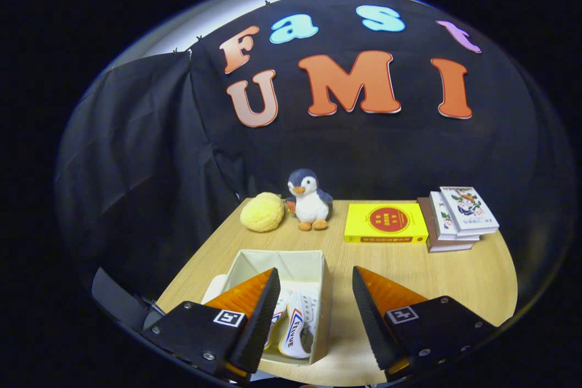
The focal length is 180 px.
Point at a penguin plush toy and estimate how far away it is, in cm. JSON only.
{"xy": [309, 200], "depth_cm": 60.2}
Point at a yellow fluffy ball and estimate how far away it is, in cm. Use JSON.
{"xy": [262, 212], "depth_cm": 62.2}
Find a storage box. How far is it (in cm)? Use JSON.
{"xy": [308, 267], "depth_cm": 35.2}
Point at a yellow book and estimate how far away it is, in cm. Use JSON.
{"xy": [386, 223], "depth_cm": 53.5}
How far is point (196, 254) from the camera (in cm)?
58.5
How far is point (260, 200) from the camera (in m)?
0.66
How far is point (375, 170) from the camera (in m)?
0.75
